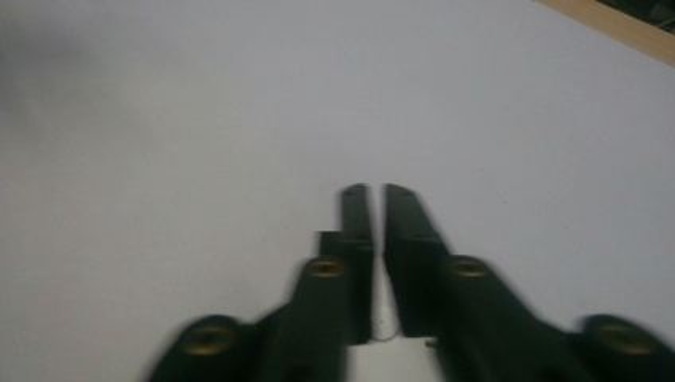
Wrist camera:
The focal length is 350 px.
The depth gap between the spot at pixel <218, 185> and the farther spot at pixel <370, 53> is 8 cm.
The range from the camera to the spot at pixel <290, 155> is 24 cm.
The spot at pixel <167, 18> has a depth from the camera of 33 cm.
